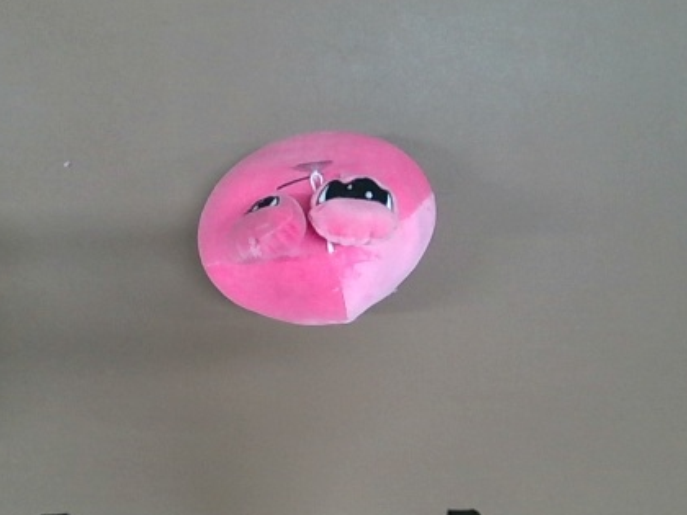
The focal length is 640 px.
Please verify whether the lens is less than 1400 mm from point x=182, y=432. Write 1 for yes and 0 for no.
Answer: 1
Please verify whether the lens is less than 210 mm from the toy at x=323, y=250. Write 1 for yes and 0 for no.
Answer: 0
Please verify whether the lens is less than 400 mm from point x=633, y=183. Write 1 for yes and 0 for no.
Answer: 0
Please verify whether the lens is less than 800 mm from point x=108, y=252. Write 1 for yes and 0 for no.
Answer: 1
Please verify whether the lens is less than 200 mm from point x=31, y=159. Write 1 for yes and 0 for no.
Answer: 0
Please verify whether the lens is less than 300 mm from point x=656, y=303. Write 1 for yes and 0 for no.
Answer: 0
